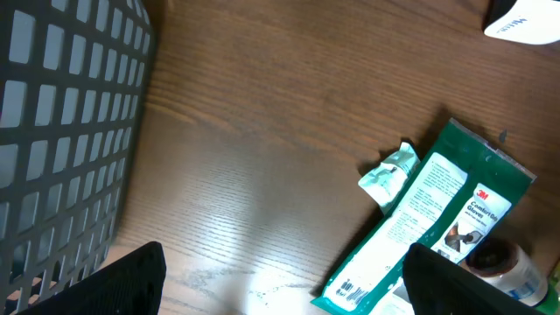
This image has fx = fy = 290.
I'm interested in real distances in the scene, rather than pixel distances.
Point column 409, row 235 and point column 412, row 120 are 5.8 in apart.
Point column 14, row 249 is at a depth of 7.3 in.
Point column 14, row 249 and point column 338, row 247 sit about 13.2 in from each other.
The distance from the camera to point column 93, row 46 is 8.3 in.
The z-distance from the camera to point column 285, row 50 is 14.1 in.
